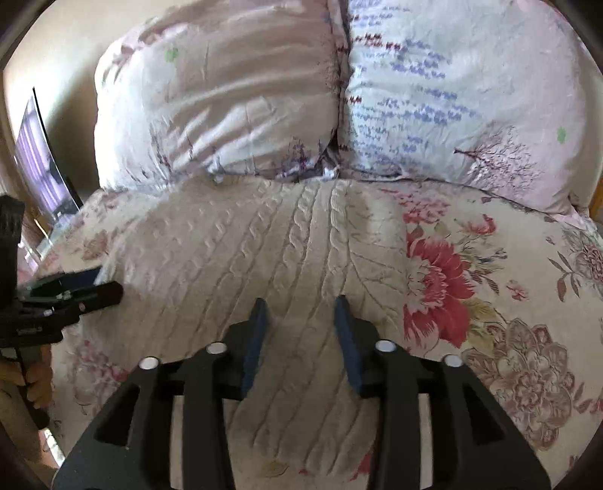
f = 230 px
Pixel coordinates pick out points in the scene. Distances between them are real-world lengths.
The distance of the spot at (175, 329) from the spot at (182, 239) is about 7.6 cm.
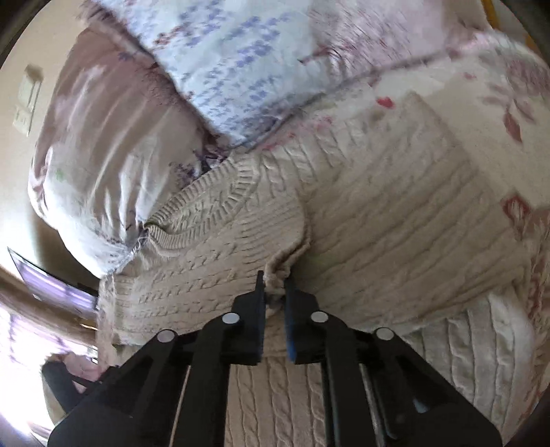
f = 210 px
The distance of the spot at (225, 183) from the spot at (180, 258) is about 10.5 cm.
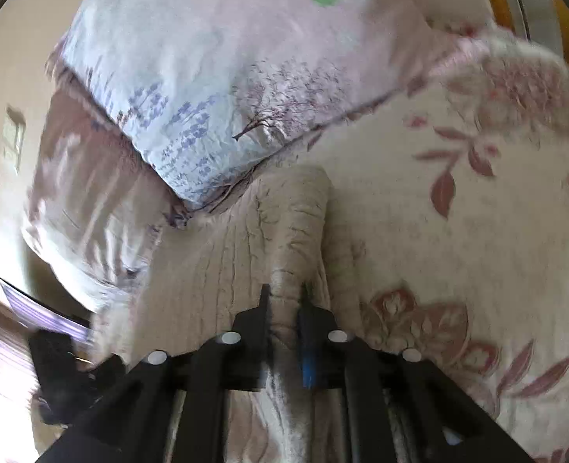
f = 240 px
The distance of the spot at (108, 328) from the spot at (274, 163) is about 55.9 cm.
